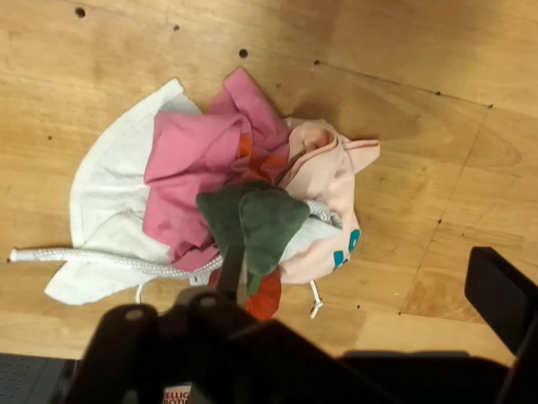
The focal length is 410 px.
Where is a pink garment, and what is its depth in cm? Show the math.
Pixel: (222, 146)
Opposite edges: (146, 233), (260, 93)
Size in pixels = sqrt((260 - 146)**2 + (233 - 93)**2) = 181 px
True size ~ 19.8 cm
Depth = focal length * true size / size in pixels = 410 * 19.8 / 181 = 44.9 cm
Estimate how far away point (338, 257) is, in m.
0.484
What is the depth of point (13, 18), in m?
0.392
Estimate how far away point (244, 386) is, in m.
0.096
